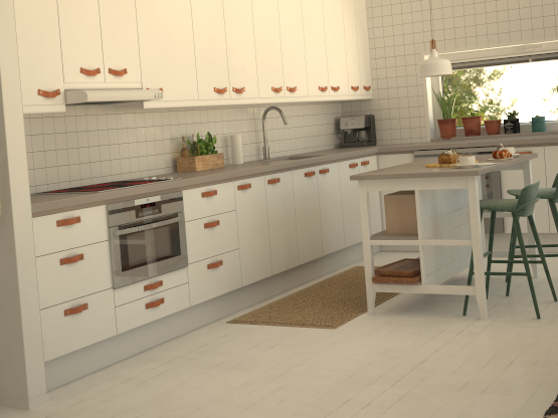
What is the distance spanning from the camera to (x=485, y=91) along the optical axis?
318 inches

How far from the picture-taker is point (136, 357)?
16.2 ft

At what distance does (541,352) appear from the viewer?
450 centimetres

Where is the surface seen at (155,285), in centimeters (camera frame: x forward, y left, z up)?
(500, 69, -43)

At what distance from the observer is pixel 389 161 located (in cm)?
783

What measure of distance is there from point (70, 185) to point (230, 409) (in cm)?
195

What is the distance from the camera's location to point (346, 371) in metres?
4.39

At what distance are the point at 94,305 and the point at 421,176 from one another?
6.64 ft

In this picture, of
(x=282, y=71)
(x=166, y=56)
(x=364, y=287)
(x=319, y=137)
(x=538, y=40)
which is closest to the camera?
(x=166, y=56)

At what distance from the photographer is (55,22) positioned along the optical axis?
467 cm

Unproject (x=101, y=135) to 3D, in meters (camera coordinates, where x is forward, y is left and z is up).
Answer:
(5.49, 1.11, 0.46)

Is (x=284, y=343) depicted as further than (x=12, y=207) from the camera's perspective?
Yes

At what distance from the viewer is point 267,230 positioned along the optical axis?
6.17 metres

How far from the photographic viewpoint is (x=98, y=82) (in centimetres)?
497

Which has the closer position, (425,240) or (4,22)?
(4,22)

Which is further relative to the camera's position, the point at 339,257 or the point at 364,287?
the point at 339,257

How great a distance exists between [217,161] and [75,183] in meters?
1.30

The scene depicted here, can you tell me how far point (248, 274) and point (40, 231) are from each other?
1958 mm

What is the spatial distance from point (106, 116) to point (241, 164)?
138 centimetres

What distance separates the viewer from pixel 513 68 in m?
7.95

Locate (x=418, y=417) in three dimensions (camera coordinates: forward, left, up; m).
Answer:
(3.67, -0.56, -0.83)

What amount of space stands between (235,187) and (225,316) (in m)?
0.83

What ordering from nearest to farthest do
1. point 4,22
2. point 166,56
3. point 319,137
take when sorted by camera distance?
1. point 4,22
2. point 166,56
3. point 319,137
